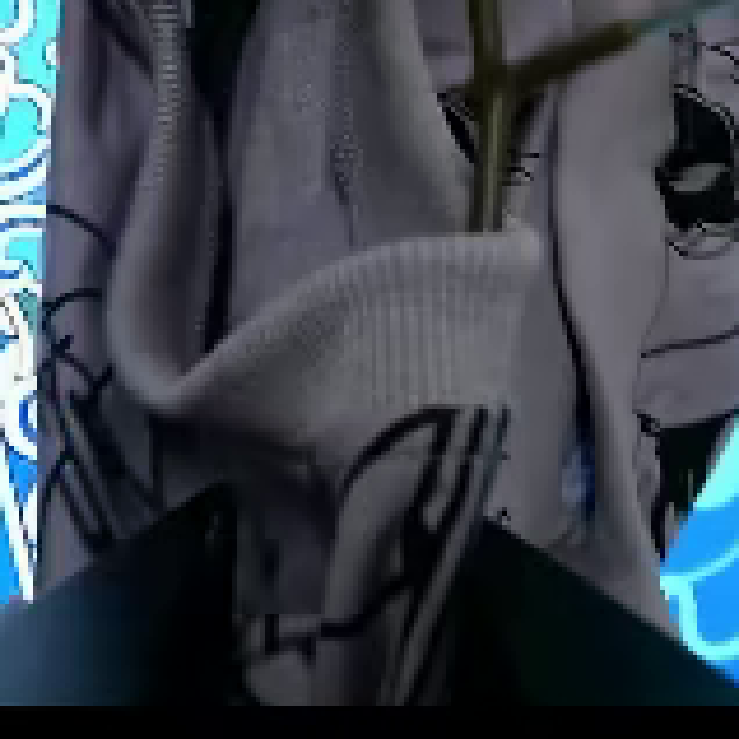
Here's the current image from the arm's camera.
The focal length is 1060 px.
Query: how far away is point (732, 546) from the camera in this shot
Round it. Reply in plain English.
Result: Its depth is about 47 cm.
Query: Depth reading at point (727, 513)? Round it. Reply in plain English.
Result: The depth is 47 cm.
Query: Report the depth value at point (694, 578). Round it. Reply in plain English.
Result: It's roughly 47 cm from the lens.
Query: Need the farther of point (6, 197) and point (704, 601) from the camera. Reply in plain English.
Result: point (704, 601)
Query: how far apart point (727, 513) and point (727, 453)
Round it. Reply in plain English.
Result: Estimated: 3 cm.
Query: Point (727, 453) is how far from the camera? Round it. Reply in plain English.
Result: 47 cm or so.
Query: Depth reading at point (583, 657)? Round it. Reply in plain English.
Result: I'd say 13 cm.
